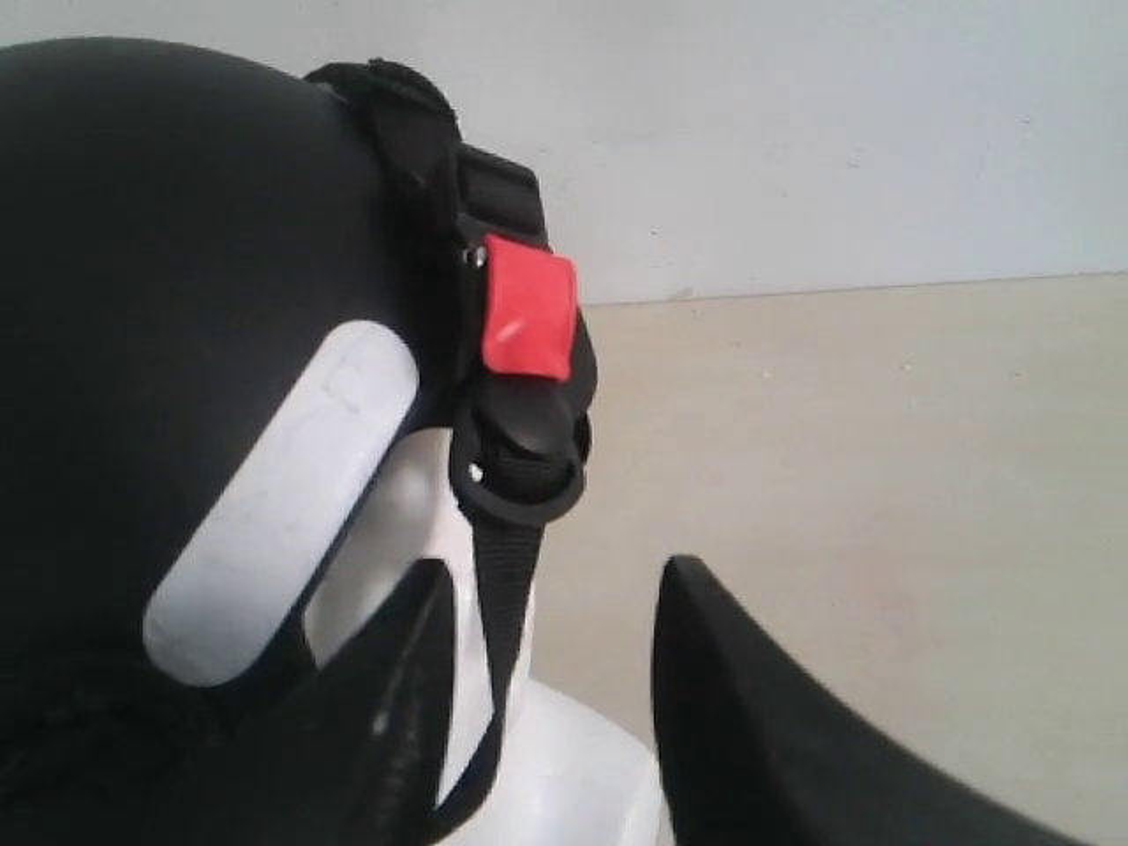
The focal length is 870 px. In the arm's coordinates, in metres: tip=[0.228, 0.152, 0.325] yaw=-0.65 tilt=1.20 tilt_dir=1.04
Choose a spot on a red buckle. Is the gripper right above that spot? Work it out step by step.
Red buckle: at (534, 291)
Where the gripper would land: below the picture
Gap right in the picture ≈ -0.001 m
Gap up in the picture ≈ 0.063 m
Picture right, in the arm's axes = (cos(yaw), sin(yaw)) = (cos(-0.65), sin(-0.65)) = (0.796, -0.605)
Picture up, in the arm's axes = (-sin(yaw), cos(yaw)) = (0.605, 0.796)
Move = gap right × picture right + gap up × picture up = -0.001 × (0.796, -0.605) + 0.063 × (0.605, 0.796) = (0.037, 0.051) m
Goal = tip + move = (0.228, 0.152) + (0.037, 0.051) = (0.265, 0.203) m
Distance to move = √(0.037² + 0.051²) = 0.063 m
Lined up (within 0.02 m)? 0.063 ≥ 0.02, so no
